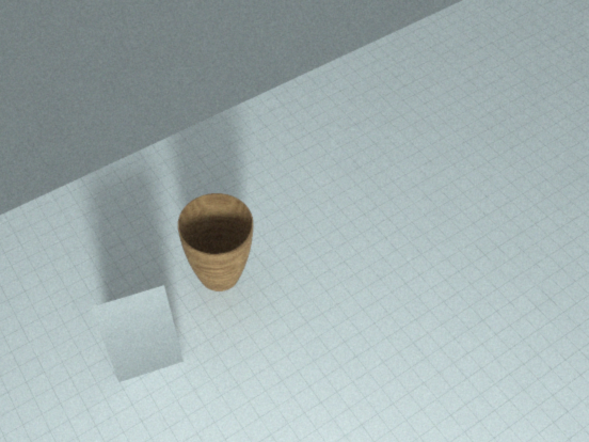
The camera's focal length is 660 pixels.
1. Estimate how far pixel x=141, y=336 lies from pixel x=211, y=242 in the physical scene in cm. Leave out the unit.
14.0
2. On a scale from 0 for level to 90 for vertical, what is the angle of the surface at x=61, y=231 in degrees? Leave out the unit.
0
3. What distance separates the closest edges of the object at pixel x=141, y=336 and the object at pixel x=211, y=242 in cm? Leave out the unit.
5.0
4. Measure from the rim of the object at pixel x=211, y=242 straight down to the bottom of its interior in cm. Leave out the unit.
9.0
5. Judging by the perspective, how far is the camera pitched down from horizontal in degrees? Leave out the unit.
54
